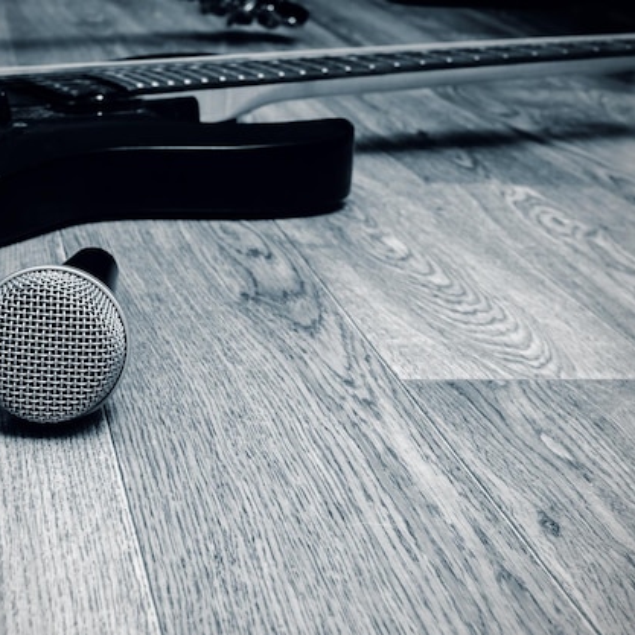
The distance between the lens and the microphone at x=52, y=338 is 62cm.
